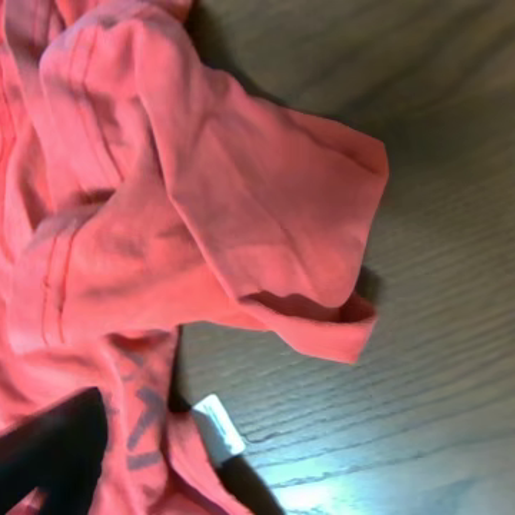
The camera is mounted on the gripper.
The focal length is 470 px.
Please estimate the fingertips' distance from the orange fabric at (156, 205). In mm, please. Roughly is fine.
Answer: 159 mm
